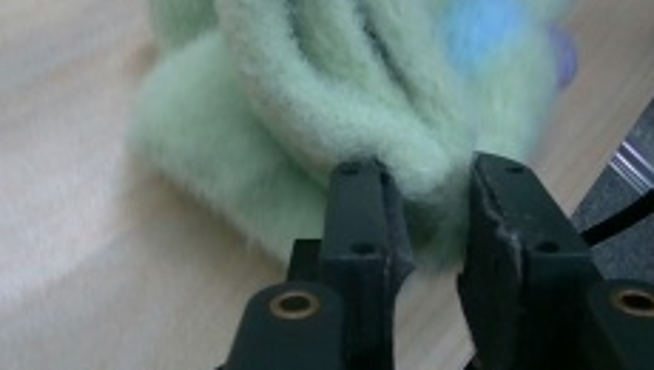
**Question:** camera to the point at (x=27, y=132) distance pls
Round it.
**Answer:** 13 cm

**Question:** Find the depth of the point at (x=385, y=35). Round it.
**Answer:** 9 cm

**Question:** Which is nearer in depth, the point at (x=430, y=297) or the point at (x=280, y=69)?
**Answer:** The point at (x=280, y=69)

**Question:** How far away does the point at (x=75, y=101) sit from the point where this was shot? Round it.
**Answer:** 14 cm

**Question:** Estimate the camera's range to the point at (x=126, y=251). Round it.
**Answer:** 13 cm

**Question:** What's the distance from my viewpoint to the point at (x=564, y=243)? Round it.
**Answer:** 7 cm

**Question:** how far is it the point at (x=27, y=132) to the point at (x=385, y=35)
Round it.
**Answer:** 8 cm

